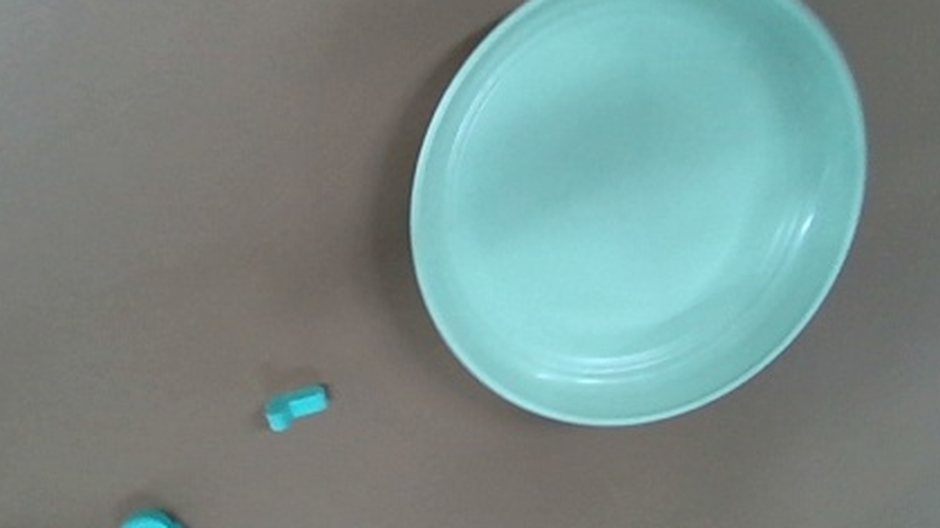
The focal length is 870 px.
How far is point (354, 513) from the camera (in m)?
0.404
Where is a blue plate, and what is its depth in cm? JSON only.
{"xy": [638, 191], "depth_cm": 37.3}
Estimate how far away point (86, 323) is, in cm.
35.0
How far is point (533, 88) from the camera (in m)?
0.348
